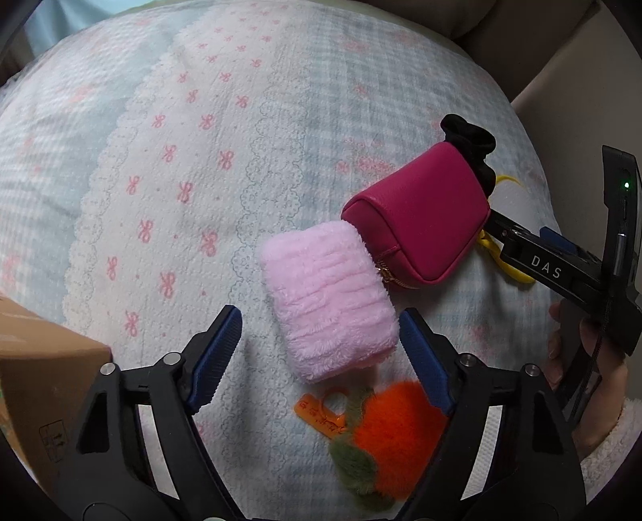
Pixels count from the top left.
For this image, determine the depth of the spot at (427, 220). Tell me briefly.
Somewhere near 0.125 m.
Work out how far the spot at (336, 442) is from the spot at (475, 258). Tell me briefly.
About 0.166 m.
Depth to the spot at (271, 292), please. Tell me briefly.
Somewhere near 0.105 m.
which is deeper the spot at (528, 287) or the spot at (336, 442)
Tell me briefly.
Looks like the spot at (528, 287).
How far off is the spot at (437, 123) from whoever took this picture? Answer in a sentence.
It's roughly 0.213 m from the lens.
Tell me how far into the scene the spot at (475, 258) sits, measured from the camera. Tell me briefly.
Around 0.173 m.
